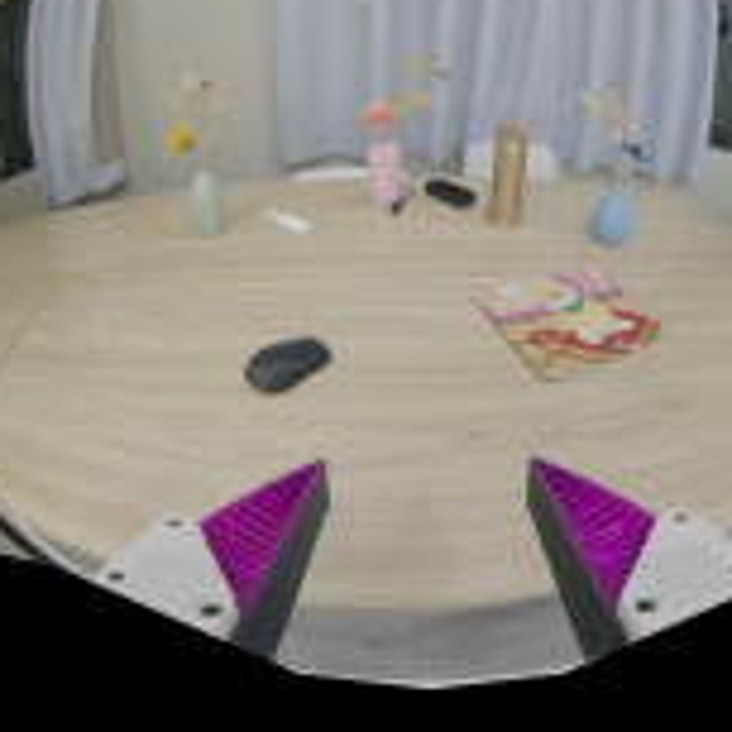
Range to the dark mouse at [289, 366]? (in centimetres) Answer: around 48.2 centimetres
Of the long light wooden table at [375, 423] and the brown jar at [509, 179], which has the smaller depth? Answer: the long light wooden table
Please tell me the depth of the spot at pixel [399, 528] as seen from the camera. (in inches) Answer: around 14.2 inches
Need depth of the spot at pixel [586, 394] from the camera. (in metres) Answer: around 0.457 metres
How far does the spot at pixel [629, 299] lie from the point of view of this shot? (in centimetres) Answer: around 58.2 centimetres
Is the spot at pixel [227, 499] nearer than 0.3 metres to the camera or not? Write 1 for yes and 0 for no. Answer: 0
